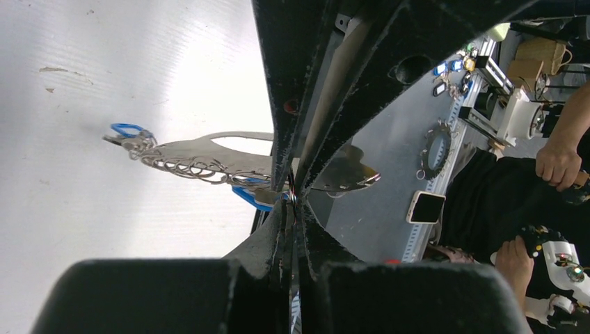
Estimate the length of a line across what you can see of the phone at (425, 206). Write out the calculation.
True span: about 7.9 cm
Edge pixels: (420, 223), (430, 193)
Apparent span = sqrt((430 - 420)^2 + (223 - 193)^2) = 32 px
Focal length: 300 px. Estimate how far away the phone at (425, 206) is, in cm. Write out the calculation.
Depth = focal length * true span / apparent span = 300 * 7.9 / 32 = 74.1 cm
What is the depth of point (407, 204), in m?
0.69
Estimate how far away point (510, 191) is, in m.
0.91
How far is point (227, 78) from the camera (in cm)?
33.6
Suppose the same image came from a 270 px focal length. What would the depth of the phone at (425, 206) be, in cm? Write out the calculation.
Depth = focal length * true span / apparent span = 270 * 7.9 / 32 = 66.7 cm
